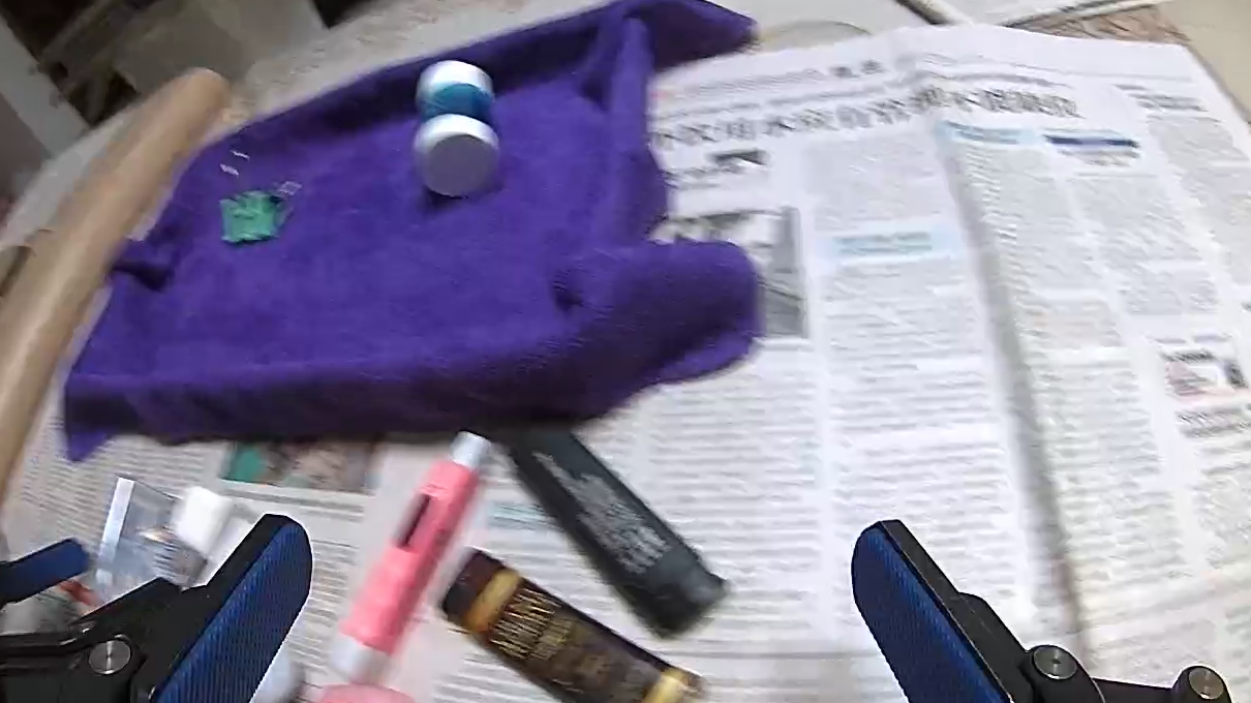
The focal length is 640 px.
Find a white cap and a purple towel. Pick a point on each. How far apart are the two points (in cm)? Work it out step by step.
White cap: pixel (457, 154), depth ~ 26.9 cm
Purple towel: pixel (394, 308), depth ~ 26.0 cm
Gap across the image ~ 7.2 cm
Depth gap = 26.9 - 26.0 = 0.9 cm
Total distance = sqrt(gap across the image**2 + depth gap**2) = sqrt(7.2**2 + 0.9**2) = 7.3 cm
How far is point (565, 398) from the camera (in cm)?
19.0
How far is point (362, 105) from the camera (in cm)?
35.0
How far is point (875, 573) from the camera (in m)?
0.097
